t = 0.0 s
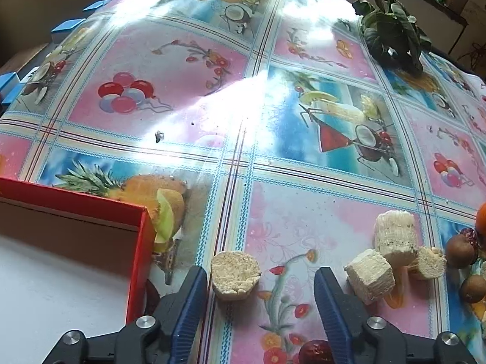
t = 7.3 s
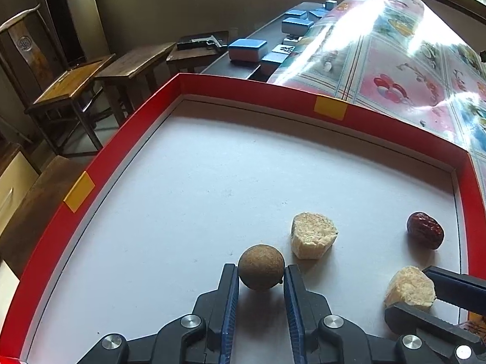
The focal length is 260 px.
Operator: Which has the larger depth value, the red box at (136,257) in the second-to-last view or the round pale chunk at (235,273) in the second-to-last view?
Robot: The round pale chunk.
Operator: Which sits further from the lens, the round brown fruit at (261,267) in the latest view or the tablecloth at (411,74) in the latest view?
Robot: The tablecloth.
